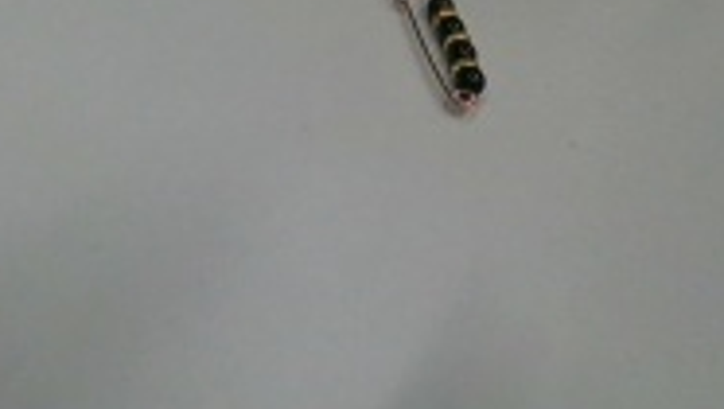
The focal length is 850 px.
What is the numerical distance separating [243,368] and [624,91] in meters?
0.142

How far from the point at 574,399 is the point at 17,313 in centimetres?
11.0

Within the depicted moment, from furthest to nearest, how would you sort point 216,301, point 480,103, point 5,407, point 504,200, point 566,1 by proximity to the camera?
1. point 566,1
2. point 480,103
3. point 504,200
4. point 216,301
5. point 5,407

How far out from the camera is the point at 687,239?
8.31 inches

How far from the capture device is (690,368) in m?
0.186

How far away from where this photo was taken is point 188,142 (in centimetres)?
19.0

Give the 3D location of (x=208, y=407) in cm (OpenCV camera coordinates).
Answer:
(-2.8, 3.7, 15.2)

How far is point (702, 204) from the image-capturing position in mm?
220

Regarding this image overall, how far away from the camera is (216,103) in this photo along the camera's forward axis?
0.657ft

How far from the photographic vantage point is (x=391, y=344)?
0.170 meters

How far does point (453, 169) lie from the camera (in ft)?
0.675

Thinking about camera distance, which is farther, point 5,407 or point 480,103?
point 480,103

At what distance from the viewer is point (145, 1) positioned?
217 mm

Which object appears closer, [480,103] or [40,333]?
[40,333]

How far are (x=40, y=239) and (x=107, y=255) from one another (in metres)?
0.014

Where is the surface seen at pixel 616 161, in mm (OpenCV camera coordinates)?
(65, -11, 223)

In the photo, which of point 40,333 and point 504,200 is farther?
point 504,200

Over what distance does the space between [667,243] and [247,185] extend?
10.1 cm

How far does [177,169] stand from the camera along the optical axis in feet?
0.605

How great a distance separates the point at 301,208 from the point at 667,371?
0.085 m

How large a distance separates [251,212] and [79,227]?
1.43 inches

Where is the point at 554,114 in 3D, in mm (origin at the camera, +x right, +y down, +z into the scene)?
(50, -24, 229)

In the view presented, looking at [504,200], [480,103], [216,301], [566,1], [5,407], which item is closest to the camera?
[5,407]
